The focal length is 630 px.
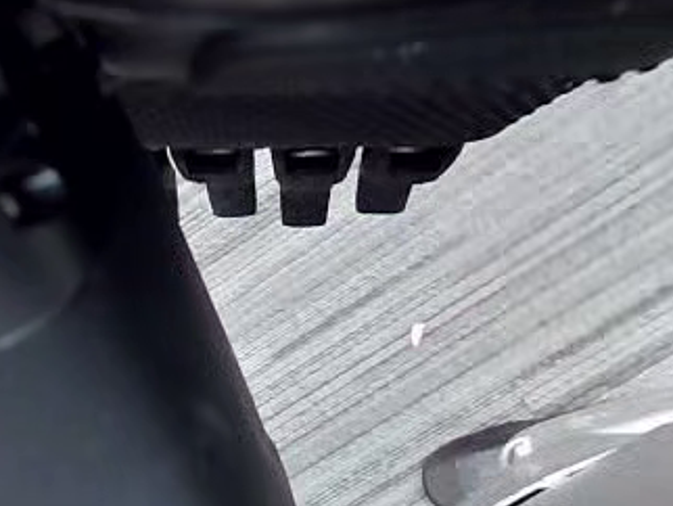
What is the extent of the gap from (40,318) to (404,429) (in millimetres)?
548

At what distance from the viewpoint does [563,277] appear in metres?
0.574

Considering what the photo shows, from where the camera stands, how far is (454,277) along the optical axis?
58.1 cm

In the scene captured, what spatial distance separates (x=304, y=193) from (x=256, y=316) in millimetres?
466

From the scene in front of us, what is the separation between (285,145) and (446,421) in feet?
1.701

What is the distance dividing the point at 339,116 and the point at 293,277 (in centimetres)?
52.7

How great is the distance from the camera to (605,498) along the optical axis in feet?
0.349

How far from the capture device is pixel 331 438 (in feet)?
1.846

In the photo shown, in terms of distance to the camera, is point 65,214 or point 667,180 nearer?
point 65,214

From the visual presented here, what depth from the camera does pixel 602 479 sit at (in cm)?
11.3

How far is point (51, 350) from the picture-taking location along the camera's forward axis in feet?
0.140

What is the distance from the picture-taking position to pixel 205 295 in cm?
5.8

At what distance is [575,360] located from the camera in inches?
22.04

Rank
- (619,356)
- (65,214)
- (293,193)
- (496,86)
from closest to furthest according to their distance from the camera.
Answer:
(65,214) < (496,86) < (293,193) < (619,356)

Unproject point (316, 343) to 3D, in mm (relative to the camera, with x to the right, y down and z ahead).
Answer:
(-18, 84, 578)

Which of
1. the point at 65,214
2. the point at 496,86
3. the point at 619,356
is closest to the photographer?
the point at 65,214

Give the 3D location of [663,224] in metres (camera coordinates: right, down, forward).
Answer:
(0.272, -0.021, 0.577)

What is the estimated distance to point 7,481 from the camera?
1.72 inches

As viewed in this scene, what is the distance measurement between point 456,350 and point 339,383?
0.351ft

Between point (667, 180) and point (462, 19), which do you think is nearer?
point (462, 19)

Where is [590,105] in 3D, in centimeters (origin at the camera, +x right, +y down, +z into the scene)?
(21.9, -12.6, 60.1)

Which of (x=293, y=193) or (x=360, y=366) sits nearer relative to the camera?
(x=293, y=193)

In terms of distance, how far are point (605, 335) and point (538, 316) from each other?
54 mm
